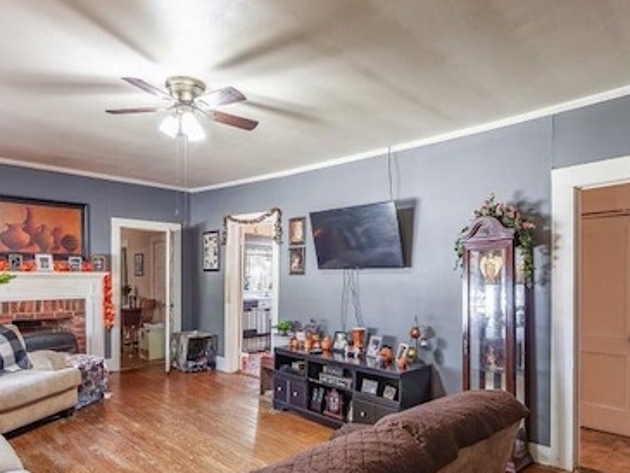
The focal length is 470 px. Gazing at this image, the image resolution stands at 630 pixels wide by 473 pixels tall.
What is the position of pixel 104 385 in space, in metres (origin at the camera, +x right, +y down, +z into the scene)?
(-2.22, 1.59, 4.80)

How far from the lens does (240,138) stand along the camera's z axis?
4433 millimetres

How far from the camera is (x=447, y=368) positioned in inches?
155

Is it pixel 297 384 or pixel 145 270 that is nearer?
pixel 297 384

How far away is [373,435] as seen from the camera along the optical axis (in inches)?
51.0

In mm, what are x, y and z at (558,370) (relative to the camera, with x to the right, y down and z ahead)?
(1731, 960, 3212)

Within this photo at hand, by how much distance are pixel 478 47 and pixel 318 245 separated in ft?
9.07

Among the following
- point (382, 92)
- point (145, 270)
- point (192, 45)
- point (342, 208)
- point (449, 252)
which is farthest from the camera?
point (145, 270)

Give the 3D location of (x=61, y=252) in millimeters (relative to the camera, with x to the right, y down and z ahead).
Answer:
(-3145, 232, 5846)

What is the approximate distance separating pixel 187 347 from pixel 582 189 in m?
5.05

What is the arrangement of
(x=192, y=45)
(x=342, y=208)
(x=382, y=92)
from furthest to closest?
(x=342, y=208)
(x=382, y=92)
(x=192, y=45)

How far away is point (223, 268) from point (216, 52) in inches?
163

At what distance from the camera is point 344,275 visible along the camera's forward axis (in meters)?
4.92

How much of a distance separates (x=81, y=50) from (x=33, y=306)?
393 centimetres

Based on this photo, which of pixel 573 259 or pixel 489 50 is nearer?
pixel 489 50

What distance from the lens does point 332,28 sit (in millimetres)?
2460

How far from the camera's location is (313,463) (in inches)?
43.1

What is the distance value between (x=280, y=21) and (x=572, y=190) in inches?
90.4

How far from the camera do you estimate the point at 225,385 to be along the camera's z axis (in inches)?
218

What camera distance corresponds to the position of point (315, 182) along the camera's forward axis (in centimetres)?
535

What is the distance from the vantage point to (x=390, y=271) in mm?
4494

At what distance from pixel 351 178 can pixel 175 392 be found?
122 inches

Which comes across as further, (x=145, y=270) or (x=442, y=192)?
(x=145, y=270)
